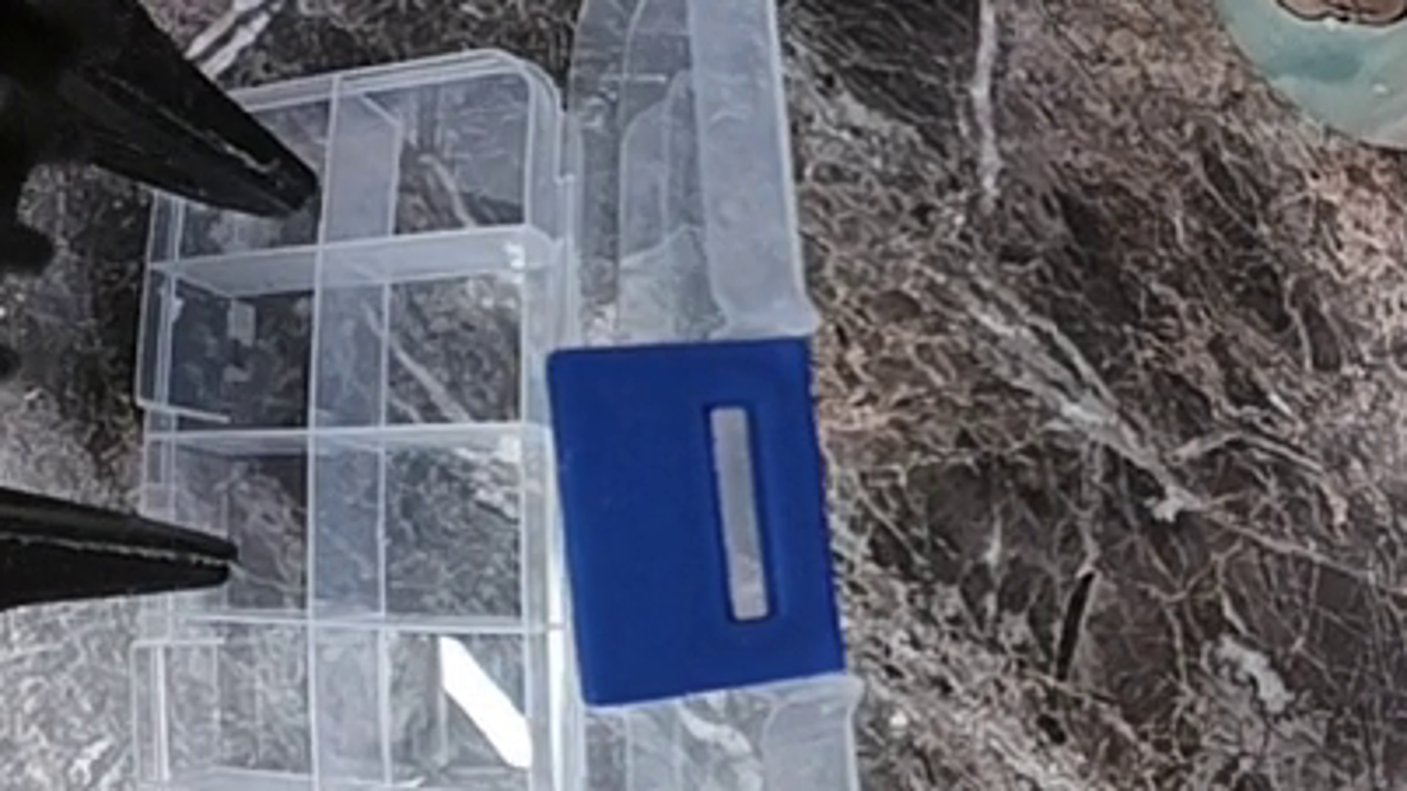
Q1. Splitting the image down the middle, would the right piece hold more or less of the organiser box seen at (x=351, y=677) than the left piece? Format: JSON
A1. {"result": "less"}

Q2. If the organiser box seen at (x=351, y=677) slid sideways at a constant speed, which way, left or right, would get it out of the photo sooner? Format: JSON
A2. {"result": "left"}

